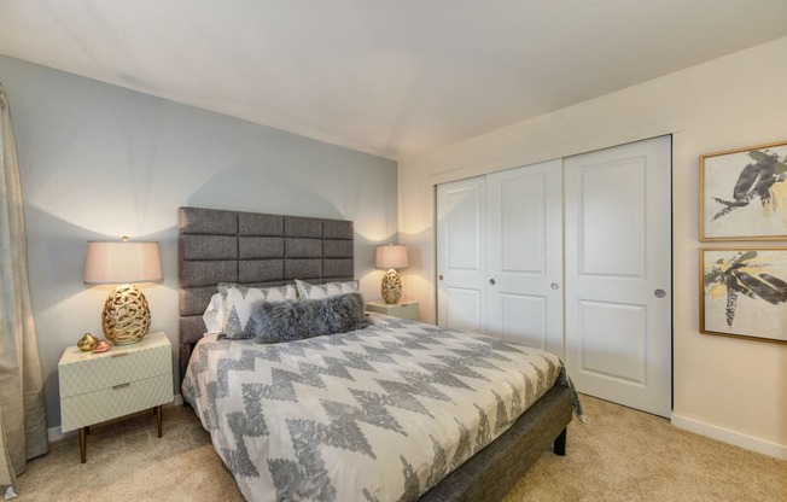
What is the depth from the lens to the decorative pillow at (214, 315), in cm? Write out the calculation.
Edge pixels: (216, 292), (216, 333)
Actual size parallel to the image plane ≈ 32.0 cm
Size in pixels = 333 − 292 = 41 px
Focal length ≈ 320 px
Depth = focal length × actual size ÷ size in pixels = 320 × 32.0 ÷ 41 = 249.8 cm
